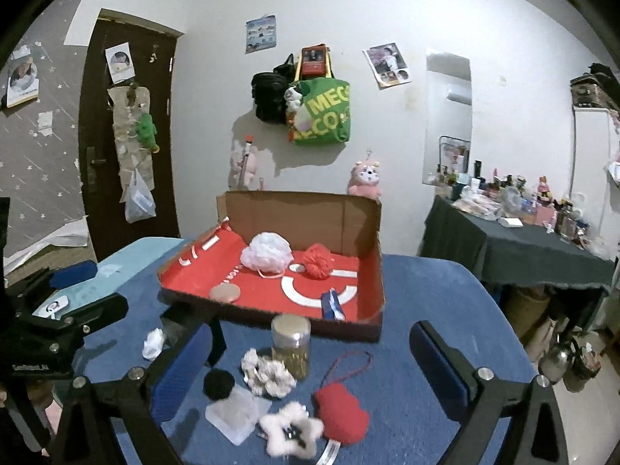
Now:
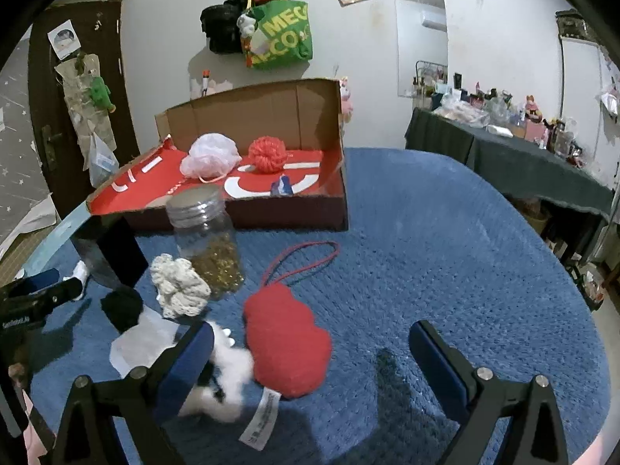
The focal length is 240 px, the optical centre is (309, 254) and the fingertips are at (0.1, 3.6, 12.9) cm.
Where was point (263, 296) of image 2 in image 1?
[327, 389]
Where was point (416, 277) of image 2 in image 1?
[420, 379]
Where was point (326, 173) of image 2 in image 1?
[364, 289]
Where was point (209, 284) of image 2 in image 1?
[295, 379]
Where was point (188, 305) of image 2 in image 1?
[280, 391]
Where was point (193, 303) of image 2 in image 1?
[283, 390]
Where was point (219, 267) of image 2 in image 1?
[299, 368]
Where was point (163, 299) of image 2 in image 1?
[252, 381]
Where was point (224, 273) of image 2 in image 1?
[300, 371]
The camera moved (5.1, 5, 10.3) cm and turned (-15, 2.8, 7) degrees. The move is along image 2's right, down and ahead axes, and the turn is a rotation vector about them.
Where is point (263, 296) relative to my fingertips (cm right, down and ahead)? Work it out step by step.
Same point in image 1: (327, 389)
Lens distortion: too large to triangulate
Depth by eye ≈ 13.8 cm
Right of the camera = (x − centre x) × depth ÷ focal length = (263 − 309) × 13.8 ÷ 240 = -2.6 cm
Down from the camera = (y − centre y) × depth ÷ focal length = (296 − 254) × 13.8 ÷ 240 = 2.4 cm
From the fingertips = (right, down, depth) − fingertips = (-2.6, 2.4, 13.8) − (0.1, 3.6, 12.9) = (-2.7, -1.2, 0.9) cm
Between the fingers? maybe
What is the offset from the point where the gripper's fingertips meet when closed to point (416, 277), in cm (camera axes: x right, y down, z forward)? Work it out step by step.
Same point in image 1: (420, 379)
Lens distortion: too large to triangulate
Depth by eye ≈ 17.5 cm
Right of the camera ≈ 8.3 cm
Down from the camera ≈ 1.8 cm
From the fingertips = (right, down, depth) − fingertips = (8.3, 1.8, 17.5) − (0.1, 3.6, 12.9) = (8.2, -1.8, 4.6) cm
Between the fingers? no
